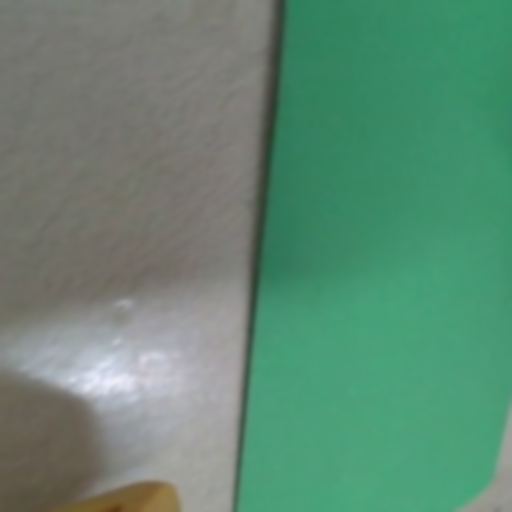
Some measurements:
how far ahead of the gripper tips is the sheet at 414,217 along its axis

Approx. 0.059 m

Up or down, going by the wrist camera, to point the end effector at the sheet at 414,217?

Up

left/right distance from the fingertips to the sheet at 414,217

Right 0.014 m

